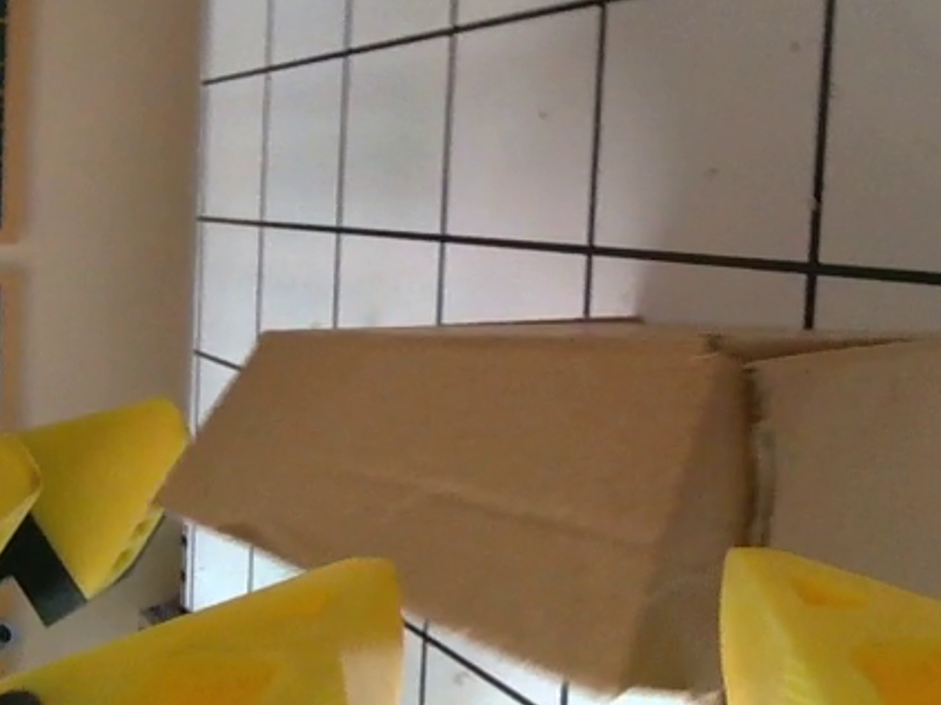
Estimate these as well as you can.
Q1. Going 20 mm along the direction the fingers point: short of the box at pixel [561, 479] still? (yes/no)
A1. Yes.

